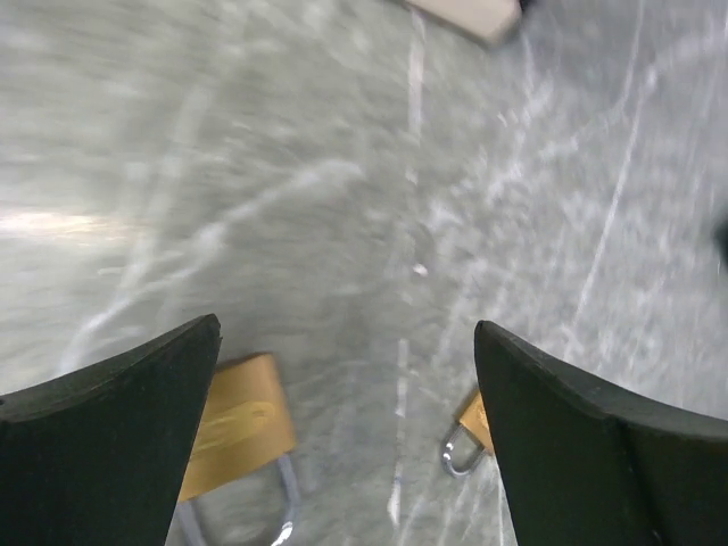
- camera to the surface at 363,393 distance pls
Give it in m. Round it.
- 0.25 meters
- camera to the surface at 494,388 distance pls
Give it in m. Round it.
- 0.12 meters
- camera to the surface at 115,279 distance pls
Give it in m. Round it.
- 0.20 meters
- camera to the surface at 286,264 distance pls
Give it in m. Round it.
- 0.23 meters
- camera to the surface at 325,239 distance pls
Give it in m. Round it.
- 0.24 meters
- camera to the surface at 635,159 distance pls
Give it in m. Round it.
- 0.36 meters
